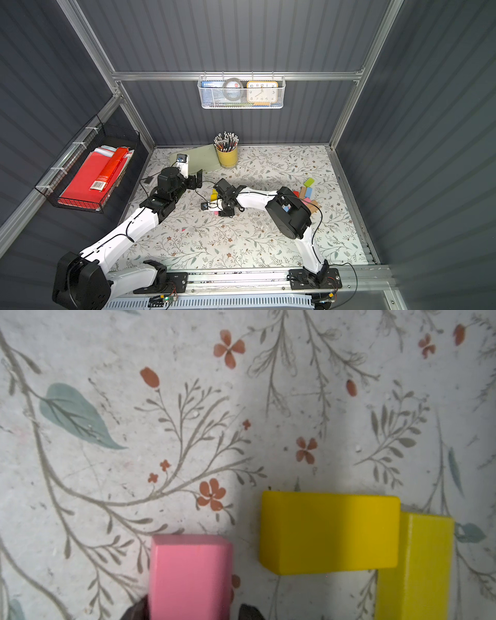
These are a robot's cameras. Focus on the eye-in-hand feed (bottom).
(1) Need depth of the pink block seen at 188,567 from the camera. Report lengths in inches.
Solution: 3.1
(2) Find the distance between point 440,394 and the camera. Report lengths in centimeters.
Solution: 16.5
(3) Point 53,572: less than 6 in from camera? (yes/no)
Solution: Yes.
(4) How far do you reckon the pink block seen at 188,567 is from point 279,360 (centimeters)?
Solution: 9.2
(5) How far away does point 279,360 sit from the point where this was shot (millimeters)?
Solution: 120
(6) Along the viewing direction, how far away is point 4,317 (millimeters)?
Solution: 72
